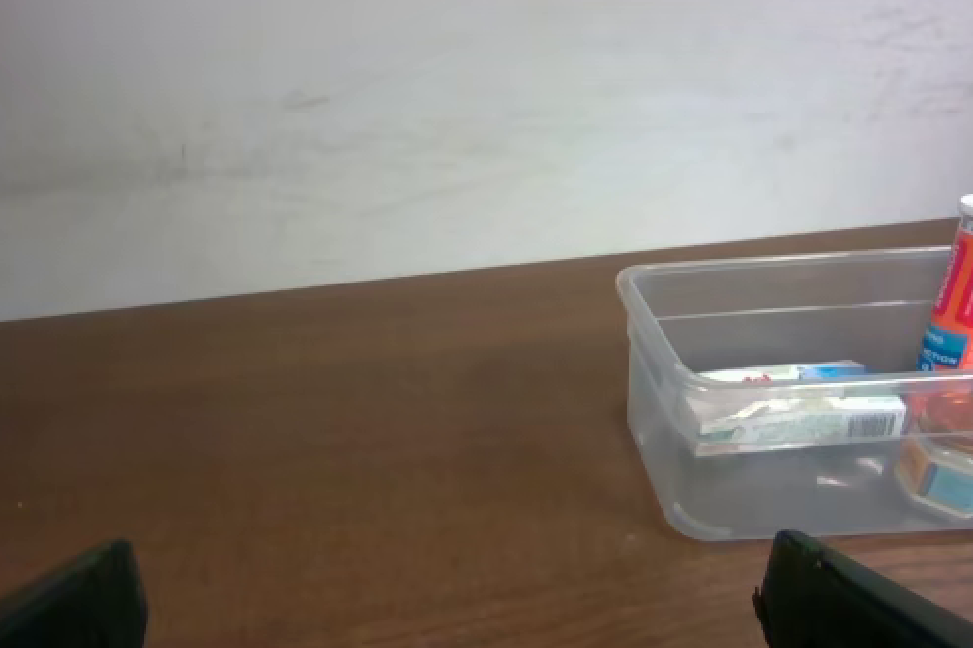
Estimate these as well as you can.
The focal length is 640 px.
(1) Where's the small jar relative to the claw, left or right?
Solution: right
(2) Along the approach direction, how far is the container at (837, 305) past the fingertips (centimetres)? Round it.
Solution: 28
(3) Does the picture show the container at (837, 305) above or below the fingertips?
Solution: above
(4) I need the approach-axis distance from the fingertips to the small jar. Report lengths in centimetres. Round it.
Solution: 17
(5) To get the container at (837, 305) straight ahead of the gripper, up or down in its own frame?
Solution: down
